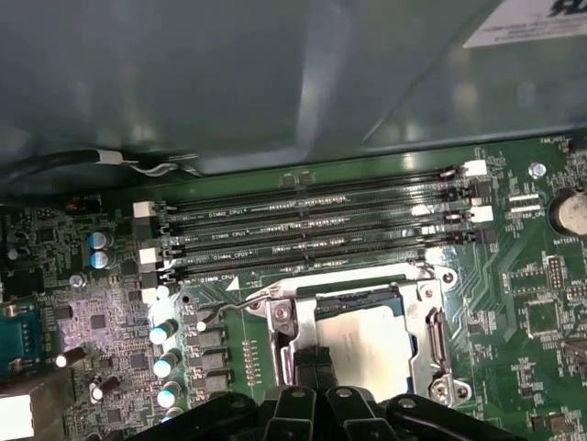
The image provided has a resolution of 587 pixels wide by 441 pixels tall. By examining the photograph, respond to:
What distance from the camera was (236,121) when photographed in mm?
113

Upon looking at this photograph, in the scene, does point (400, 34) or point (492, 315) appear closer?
point (400, 34)

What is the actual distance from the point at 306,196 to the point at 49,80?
116mm

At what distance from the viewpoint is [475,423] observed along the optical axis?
9.5 centimetres

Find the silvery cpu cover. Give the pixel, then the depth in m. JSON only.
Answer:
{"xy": [430, 335], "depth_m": 0.171}

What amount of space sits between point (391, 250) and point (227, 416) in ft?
0.356

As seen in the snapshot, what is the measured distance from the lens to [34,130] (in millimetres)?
99

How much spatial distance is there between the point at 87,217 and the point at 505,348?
0.697 feet

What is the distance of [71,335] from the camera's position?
17.1 centimetres

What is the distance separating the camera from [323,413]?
0.109 meters

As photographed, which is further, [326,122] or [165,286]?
[165,286]

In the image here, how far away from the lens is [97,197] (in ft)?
0.569

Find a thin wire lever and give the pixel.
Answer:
(224, 306)

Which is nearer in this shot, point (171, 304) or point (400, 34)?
point (400, 34)

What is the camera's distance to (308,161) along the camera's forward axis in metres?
0.174

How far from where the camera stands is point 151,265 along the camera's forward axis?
15.6 centimetres

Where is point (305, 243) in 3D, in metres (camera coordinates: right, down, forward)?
(0.007, 0.009, 0.174)

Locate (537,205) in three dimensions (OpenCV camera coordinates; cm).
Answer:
(12.2, -0.9, 17.9)

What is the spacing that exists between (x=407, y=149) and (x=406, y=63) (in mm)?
97
